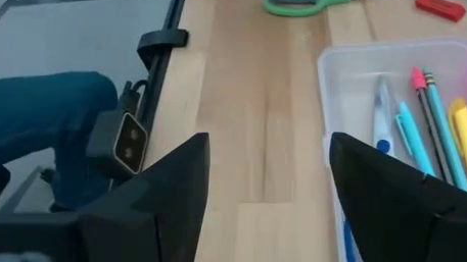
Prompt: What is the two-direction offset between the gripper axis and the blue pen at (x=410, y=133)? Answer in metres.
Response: Right by 0.133 m; down by 0.076 m.

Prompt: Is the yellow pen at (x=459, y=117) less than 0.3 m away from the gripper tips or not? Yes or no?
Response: Yes.

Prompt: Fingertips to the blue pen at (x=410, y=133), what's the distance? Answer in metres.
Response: Around 0.214 m.

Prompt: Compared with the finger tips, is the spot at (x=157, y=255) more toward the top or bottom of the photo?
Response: Bottom.

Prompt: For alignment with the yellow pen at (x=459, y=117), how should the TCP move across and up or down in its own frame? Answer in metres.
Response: Right by 0.169 m; down by 0.060 m.

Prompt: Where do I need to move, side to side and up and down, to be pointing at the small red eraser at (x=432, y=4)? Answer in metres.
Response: Right by 0.206 m; up by 0.015 m.

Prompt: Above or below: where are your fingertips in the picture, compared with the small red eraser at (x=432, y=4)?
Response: Below.

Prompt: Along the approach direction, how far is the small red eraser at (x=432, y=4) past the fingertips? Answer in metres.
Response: Around 0.280 m.

